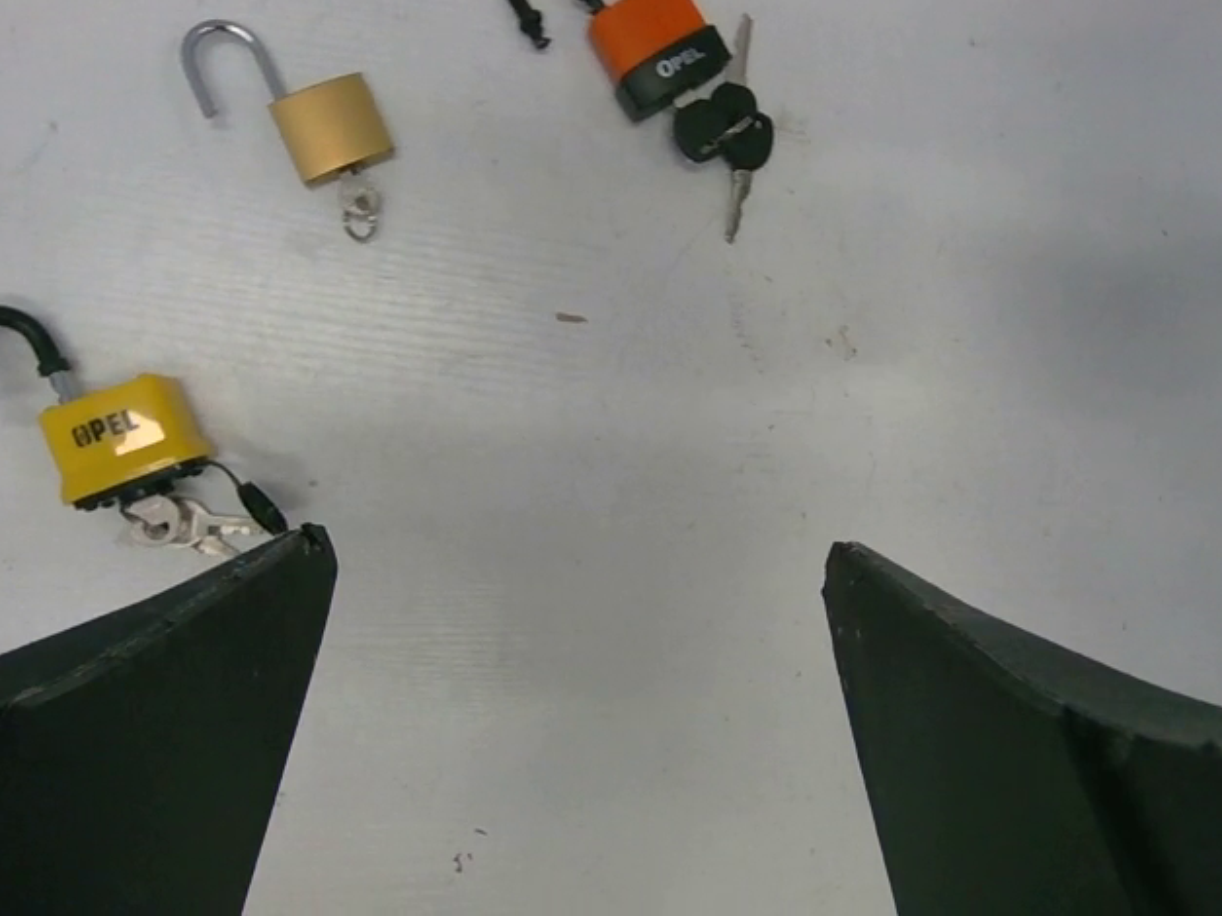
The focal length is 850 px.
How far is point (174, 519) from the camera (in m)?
0.312
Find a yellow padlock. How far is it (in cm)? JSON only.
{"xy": [125, 439], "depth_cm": 29.4}
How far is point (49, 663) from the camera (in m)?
0.087
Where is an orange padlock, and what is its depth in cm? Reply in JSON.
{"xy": [659, 39], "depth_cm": 33.0}
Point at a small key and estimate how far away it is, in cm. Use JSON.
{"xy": [361, 205], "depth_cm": 32.8}
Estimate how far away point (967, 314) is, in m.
0.398
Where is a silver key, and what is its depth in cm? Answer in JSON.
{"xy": [182, 525], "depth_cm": 31.9}
